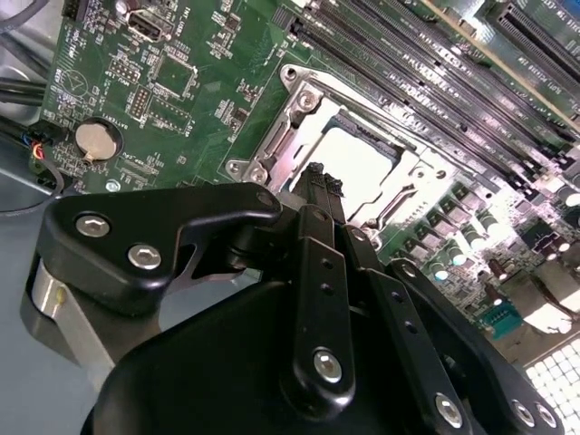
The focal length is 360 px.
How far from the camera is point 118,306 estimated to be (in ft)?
0.23

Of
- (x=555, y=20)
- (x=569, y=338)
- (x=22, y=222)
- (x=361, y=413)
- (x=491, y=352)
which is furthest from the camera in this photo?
(x=569, y=338)

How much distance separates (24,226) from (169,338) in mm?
153

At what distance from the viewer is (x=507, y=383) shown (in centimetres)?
8.2

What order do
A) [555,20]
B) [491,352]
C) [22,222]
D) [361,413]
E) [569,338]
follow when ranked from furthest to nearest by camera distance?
1. [569,338]
2. [22,222]
3. [555,20]
4. [491,352]
5. [361,413]

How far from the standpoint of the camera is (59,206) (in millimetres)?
73

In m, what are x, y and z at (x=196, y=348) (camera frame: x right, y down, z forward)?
(-0.016, 0.023, 0.063)

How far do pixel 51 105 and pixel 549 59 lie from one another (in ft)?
0.75

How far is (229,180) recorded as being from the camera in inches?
7.67

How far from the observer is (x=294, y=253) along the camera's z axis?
0.319 ft

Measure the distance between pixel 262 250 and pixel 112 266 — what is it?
1.99 inches

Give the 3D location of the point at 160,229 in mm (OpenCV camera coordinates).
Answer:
(-29, 3, 81)

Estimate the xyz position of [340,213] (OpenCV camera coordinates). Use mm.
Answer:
(19, -1, 135)

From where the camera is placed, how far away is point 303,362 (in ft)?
0.20

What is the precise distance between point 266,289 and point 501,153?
0.15 metres

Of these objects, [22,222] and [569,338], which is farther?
[569,338]

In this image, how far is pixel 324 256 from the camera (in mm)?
95

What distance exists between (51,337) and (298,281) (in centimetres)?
5.6

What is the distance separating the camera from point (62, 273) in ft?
0.23

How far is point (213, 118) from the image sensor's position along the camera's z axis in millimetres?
177

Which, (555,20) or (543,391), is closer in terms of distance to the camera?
(555,20)

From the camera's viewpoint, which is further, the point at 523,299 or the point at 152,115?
the point at 523,299

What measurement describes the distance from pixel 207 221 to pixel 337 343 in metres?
0.04
